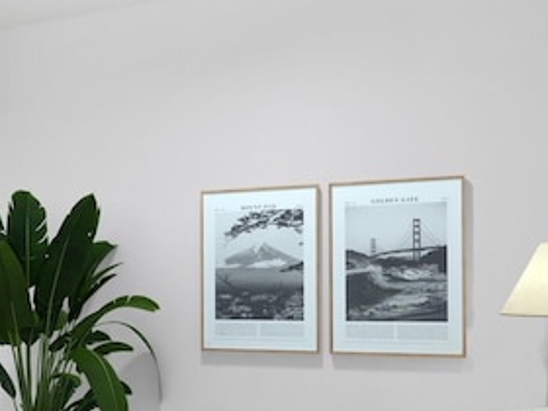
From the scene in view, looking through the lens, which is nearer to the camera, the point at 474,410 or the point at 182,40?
the point at 474,410

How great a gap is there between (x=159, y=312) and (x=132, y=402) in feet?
1.73

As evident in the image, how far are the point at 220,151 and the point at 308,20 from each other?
2.61ft

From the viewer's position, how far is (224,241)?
310 centimetres

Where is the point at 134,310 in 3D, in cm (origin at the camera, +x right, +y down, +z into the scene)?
(-78, 59, 319)

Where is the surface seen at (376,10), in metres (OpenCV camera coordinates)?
(0.50, -0.93, 3.08)

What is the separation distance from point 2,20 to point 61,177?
3.32ft

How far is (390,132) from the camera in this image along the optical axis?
297 centimetres

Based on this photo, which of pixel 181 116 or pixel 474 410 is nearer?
pixel 474 410

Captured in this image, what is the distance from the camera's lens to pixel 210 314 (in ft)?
10.0

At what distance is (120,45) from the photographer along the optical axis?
344cm

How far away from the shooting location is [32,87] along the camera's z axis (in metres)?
3.58

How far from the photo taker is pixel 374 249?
2883 millimetres

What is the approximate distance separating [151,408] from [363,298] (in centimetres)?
130

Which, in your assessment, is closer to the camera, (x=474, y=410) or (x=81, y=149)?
(x=474, y=410)

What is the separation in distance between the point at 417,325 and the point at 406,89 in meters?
1.14

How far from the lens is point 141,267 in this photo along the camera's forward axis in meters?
3.22

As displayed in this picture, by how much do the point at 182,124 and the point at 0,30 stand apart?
54.6 inches

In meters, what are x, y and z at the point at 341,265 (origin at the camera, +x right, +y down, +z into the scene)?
(0.33, 0.31, 2.92)

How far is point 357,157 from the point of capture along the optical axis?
300 centimetres

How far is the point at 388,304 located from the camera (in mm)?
2834
